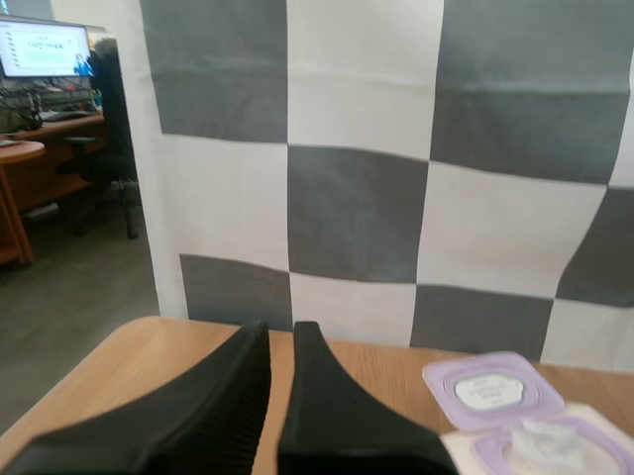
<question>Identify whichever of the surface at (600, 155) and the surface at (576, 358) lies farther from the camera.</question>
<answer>It would be the surface at (576, 358).</answer>
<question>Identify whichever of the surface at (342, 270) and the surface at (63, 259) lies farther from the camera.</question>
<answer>It would be the surface at (63, 259).</answer>
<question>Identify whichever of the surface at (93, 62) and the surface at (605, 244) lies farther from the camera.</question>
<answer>It would be the surface at (93, 62).</answer>
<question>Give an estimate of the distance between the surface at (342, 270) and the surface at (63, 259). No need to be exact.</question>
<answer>Straight line: 234 cm.</answer>
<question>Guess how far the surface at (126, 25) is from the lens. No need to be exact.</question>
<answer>Roughly 40 cm.</answer>
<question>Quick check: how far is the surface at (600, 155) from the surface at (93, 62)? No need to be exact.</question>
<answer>I get 260 cm.</answer>
